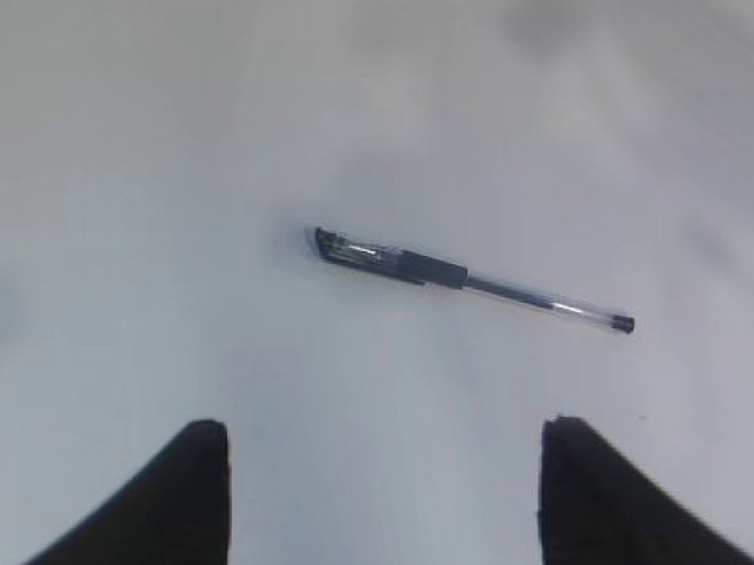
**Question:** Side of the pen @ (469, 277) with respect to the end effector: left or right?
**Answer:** Right.

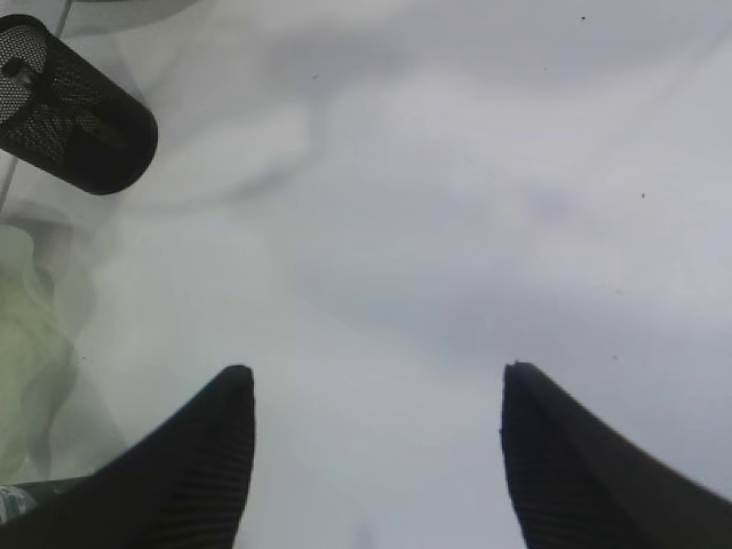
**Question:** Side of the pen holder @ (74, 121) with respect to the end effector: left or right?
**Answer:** Left.

